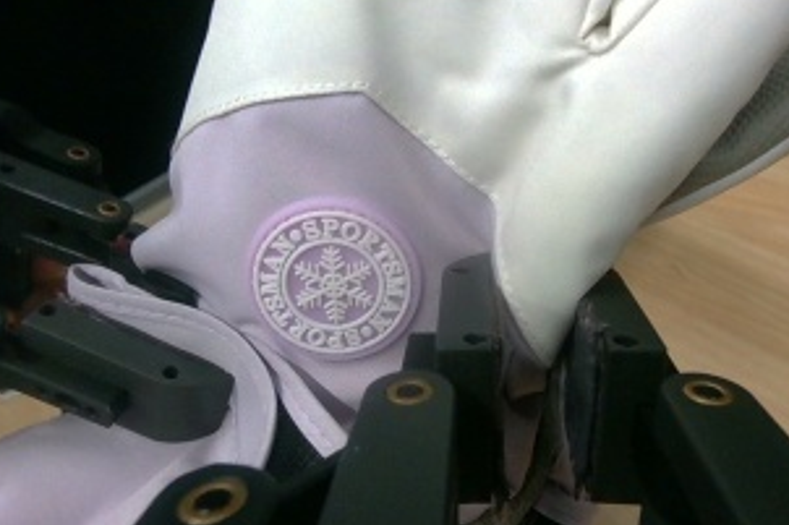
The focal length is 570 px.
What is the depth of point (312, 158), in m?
0.092
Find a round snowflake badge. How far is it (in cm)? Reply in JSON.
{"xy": [333, 270], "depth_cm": 9.6}
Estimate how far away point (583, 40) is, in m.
0.087
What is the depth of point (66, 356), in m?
0.112
